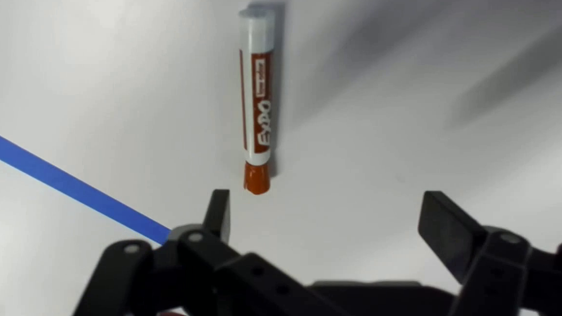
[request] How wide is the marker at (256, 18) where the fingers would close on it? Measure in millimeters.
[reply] 17 millimeters
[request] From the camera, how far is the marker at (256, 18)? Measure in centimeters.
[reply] 18.2 centimeters
